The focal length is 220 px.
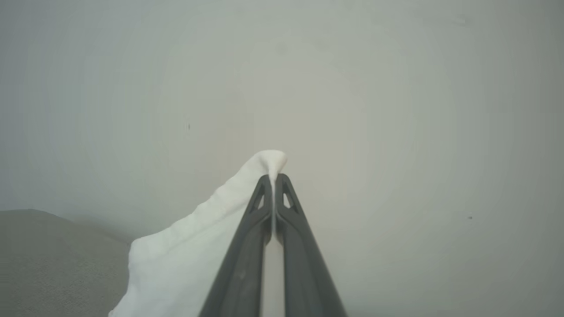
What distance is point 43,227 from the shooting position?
18.25 inches

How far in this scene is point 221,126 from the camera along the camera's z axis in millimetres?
454

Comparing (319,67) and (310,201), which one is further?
(310,201)

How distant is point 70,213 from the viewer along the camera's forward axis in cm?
64.1

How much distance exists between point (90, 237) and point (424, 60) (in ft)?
2.43

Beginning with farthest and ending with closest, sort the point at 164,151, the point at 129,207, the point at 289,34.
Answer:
the point at 129,207 → the point at 164,151 → the point at 289,34

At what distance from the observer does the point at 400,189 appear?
1.292ft

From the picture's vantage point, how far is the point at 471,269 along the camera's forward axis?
39.1 centimetres

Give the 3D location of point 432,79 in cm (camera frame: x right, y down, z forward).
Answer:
(25.0, -15.9, 34.5)

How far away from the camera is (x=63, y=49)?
51.9 cm

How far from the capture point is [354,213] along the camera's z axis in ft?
1.39

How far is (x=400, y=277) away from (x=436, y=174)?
0.22 metres

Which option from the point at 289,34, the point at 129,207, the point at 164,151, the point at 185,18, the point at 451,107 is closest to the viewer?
the point at 451,107

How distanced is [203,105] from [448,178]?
494 mm

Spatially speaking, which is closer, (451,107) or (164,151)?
(451,107)

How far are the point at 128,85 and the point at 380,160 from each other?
58.0 centimetres

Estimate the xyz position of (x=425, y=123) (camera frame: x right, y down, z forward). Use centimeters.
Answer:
(24.7, -9.0, 36.1)

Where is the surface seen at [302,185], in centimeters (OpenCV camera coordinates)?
(4.2, 2.1, 43.8)

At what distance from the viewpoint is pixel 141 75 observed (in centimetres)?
47.7

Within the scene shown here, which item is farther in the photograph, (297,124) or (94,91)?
(94,91)

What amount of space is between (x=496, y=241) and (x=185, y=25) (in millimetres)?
730

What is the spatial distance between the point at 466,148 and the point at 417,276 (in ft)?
0.85

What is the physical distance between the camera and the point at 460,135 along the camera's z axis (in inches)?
13.86
